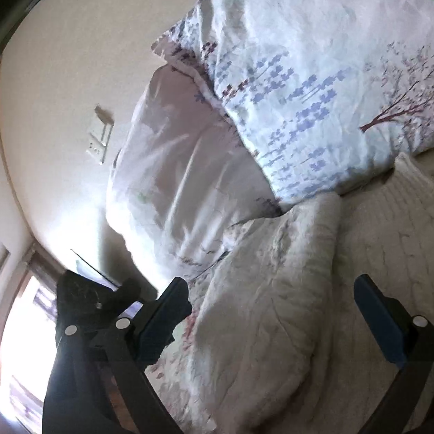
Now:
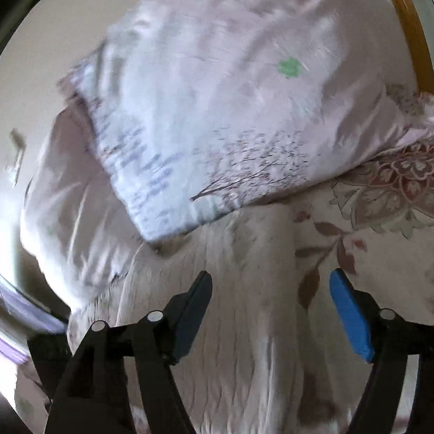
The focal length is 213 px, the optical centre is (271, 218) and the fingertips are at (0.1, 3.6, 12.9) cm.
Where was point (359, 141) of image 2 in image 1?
out of view
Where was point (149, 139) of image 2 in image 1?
[296, 63]
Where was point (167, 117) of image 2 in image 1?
[321, 36]
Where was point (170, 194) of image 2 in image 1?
[330, 124]
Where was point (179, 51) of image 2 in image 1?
out of view
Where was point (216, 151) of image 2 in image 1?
[393, 66]
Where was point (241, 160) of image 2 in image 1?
[424, 78]
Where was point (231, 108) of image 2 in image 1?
[399, 24]
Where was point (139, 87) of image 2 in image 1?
[272, 16]
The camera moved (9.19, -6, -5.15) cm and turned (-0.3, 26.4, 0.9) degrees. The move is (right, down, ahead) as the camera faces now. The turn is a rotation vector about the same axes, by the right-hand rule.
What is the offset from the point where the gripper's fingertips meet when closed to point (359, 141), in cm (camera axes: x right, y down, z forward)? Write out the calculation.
Same point in image 1: out of view, so can't triangulate
Estimated depth ≈ 19.6 cm
Right of the camera ≈ 9.1 cm
Down from the camera ≈ -8.0 cm
Offset = (right, down, depth) - fingertips = (9.1, -8.0, 19.6) - (0.1, 3.6, 12.9) = (9.0, -11.6, 6.7) cm
Between the fingers? no
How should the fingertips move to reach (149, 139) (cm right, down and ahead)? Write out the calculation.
Same point in image 1: (296, 63)
Lens distortion: too large to triangulate
Estimated depth ≈ 21.1 cm
Right of the camera ≈ -14.5 cm
Down from the camera ≈ -9.4 cm
Offset = (right, down, depth) - fingertips = (-14.5, -9.4, 21.1) - (0.1, 3.6, 12.9) = (-14.6, -13.0, 8.2) cm
Between the fingers? no
